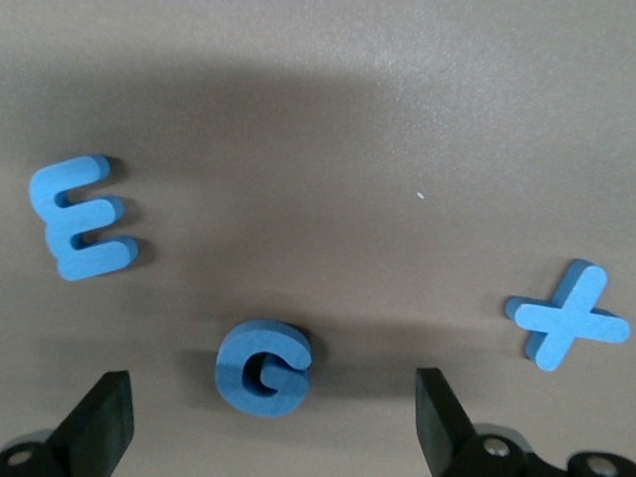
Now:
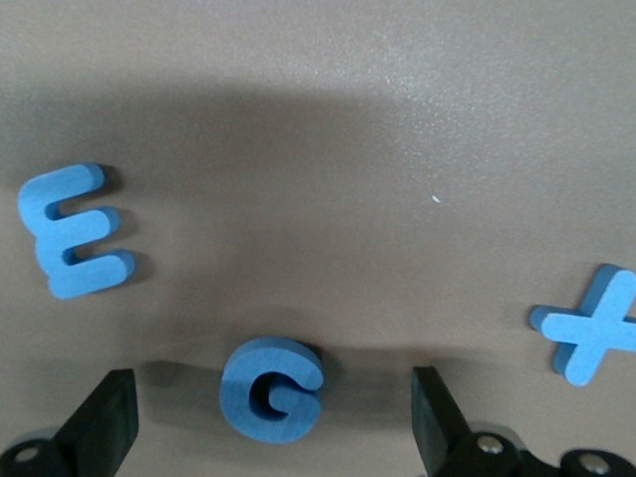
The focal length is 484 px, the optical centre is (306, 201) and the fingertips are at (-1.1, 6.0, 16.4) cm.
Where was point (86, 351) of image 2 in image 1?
[92, 330]
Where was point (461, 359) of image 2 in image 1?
[440, 344]
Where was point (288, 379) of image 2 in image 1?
[279, 359]
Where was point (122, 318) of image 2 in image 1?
[125, 299]
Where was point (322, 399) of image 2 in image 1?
[310, 377]
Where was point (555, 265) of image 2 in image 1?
[531, 260]
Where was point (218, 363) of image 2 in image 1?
[214, 343]
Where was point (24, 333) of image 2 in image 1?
[34, 311]
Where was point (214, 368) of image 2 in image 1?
[210, 347]
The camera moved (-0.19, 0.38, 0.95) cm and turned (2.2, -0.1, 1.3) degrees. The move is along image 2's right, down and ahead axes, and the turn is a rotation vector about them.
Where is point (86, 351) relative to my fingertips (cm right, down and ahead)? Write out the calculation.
Same point in image 1: (92, 330)
Lens distortion: small
With the camera's turn undone = (92, 330) rotated by (-2.2, 0.1, -1.3) degrees = (94, 355)
Parallax in x = 94 − 86 = 8 px, too small to triangulate
Depth ≈ 15.0 cm
Right of the camera = (x − centre x) × depth ÷ focal length = (86 − 306) × 15.0 ÷ 484 = -6.8 cm
Down from the camera = (y − centre y) × depth ÷ focal length = (351 − 201) × 15.0 ÷ 484 = 4.6 cm
From the fingertips = (right, down, depth) − fingertips = (-6.8, 4.6, 15.0) − (-1.1, 6.0, 16.4) = (-5.7, -1.4, -1.4) cm
Between the fingers? no
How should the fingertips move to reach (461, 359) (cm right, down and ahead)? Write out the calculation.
Same point in image 1: (440, 344)
Lens distortion: small
With the camera's turn undone = (440, 344) rotated by (-2.2, 0.1, -1.3) degrees = (446, 361)
Parallax in x = 446 − 461 = -15 px
Pixels from centre = 446 − 306 = 140 px
Depth = (focal length × move right − pixels from centre × move ahead) ÷ parallax = (484 × (-0.19) − 140 × 0.95) ÷ (-15) = (-91.96 − 133) ÷ (-15) = -224.96 ÷ (-15) = 15.0 cm
Right of the camera = (x − centre x) × depth ÷ focal length = (461 − 306) × 15.0 ÷ 484 = 4.8 cm
Down from the camera = (y − centre y) × depth ÷ focal length = (359 − 201) × 15.0 ÷ 484 = 4.9 cm
From the fingertips = (right, down, depth) − fingertips = (4.8, 4.9, 15.0) − (-1.1, 6.0, 16.4) = (5.9, -1.1, -1.4) cm
Between the fingers? no
